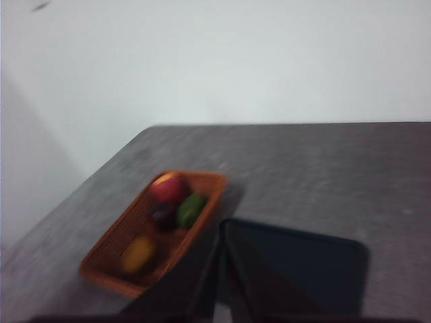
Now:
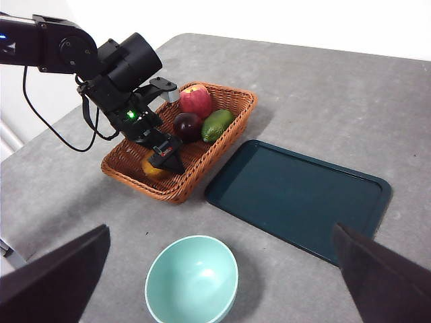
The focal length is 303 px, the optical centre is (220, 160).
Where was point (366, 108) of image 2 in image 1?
[327, 173]
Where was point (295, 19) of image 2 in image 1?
[249, 103]
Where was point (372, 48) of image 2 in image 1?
[321, 119]
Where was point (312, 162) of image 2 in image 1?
[288, 233]
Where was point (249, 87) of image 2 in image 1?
[218, 167]
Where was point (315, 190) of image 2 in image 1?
[296, 261]
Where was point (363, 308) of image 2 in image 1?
on the gripper
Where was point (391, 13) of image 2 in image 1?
[329, 89]
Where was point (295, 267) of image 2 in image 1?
out of view
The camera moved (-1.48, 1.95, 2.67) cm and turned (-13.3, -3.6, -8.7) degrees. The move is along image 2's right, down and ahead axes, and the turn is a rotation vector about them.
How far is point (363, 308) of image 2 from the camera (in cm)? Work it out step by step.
Same point in image 1: it moves with the camera, so can't triangulate
Depth ≈ 10.0 cm
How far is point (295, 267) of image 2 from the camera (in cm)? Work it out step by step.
Same point in image 1: out of view, so can't triangulate
Depth ≈ 41.8 cm
